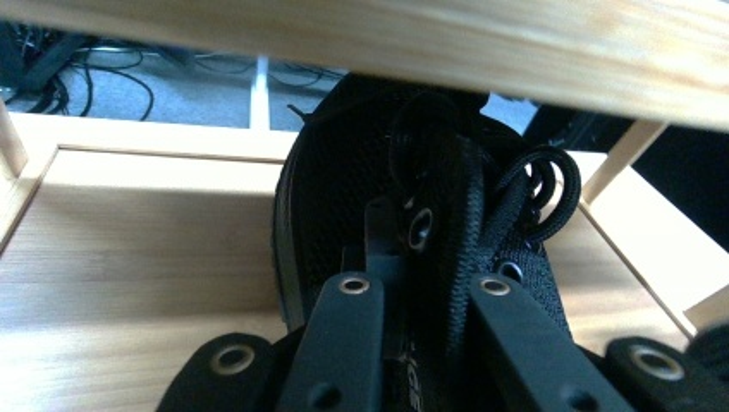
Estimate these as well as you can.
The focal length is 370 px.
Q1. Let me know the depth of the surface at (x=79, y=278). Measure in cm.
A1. From the viewpoint of this photo, the surface at (x=79, y=278) is 18.7 cm away.

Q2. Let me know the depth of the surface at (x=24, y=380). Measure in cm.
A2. From the viewpoint of this photo, the surface at (x=24, y=380) is 15.3 cm away.

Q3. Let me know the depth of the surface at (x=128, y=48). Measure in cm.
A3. From the viewpoint of this photo, the surface at (x=128, y=48) is 158.9 cm away.

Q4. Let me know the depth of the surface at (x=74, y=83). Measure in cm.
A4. From the viewpoint of this photo, the surface at (x=74, y=83) is 134.4 cm away.

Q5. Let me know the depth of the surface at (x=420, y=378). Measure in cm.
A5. From the viewpoint of this photo, the surface at (x=420, y=378) is 7.4 cm away.

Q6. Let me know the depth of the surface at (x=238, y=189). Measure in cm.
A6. From the viewpoint of this photo, the surface at (x=238, y=189) is 25.9 cm away.

